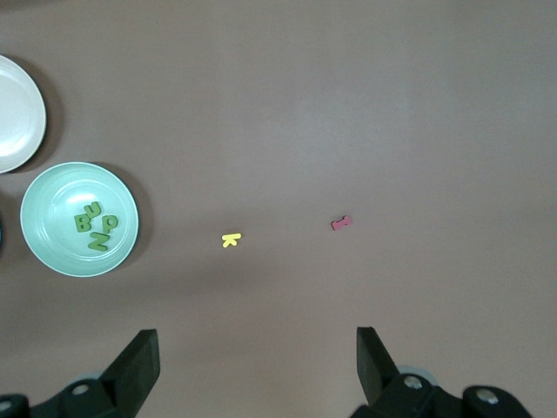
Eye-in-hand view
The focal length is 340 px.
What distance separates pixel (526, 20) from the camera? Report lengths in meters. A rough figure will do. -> About 0.58 m.
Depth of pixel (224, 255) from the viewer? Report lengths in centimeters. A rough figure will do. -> About 61 cm.
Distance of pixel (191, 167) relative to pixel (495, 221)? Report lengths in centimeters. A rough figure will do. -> About 56 cm.
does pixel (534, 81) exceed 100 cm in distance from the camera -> No.
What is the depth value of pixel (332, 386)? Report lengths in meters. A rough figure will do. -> About 0.65 m.
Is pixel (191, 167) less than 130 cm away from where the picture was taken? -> Yes.
